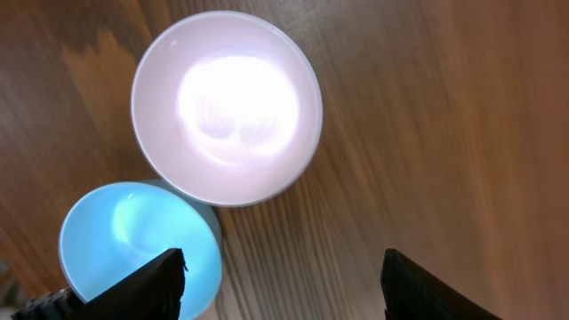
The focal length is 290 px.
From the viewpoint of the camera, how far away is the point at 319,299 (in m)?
0.262

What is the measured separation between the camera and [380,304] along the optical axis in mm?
262

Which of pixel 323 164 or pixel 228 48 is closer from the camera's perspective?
pixel 228 48

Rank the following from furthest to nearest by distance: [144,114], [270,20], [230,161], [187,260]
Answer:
[187,260], [230,161], [270,20], [144,114]

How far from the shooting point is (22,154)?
0.242 m

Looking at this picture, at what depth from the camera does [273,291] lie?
263 millimetres

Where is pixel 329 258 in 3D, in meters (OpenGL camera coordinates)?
(0.039, -0.086, -0.253)

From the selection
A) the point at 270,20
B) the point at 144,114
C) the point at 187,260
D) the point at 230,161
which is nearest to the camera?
the point at 144,114

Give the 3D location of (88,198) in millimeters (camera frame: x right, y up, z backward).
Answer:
(-146, -28, -213)

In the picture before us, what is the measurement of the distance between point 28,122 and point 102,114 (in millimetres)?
65

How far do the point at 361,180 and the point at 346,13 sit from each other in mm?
127

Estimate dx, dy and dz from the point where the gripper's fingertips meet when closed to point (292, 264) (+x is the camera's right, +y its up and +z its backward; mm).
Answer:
(8, -58, -160)

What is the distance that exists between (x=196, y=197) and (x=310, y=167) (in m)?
0.093

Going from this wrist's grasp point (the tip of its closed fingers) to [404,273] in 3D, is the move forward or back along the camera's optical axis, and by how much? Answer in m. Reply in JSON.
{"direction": "back", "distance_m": 0.018}

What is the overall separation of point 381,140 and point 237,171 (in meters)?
0.117

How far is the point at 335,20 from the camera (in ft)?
0.690

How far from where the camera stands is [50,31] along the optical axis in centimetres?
21.9

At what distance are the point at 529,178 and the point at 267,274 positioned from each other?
23.3 centimetres

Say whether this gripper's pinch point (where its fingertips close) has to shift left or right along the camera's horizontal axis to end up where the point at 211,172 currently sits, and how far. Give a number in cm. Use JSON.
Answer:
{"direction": "left", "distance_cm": 5.6}

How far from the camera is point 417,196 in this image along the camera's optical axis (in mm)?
238

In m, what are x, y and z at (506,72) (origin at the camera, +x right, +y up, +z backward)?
(0.166, 0.066, -0.214)

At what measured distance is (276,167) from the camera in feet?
0.717

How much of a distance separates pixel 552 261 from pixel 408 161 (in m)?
0.158

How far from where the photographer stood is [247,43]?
19.9cm

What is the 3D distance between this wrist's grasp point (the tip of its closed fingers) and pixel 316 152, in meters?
0.145

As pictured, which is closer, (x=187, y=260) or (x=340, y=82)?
(x=340, y=82)

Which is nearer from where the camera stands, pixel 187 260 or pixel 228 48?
pixel 228 48
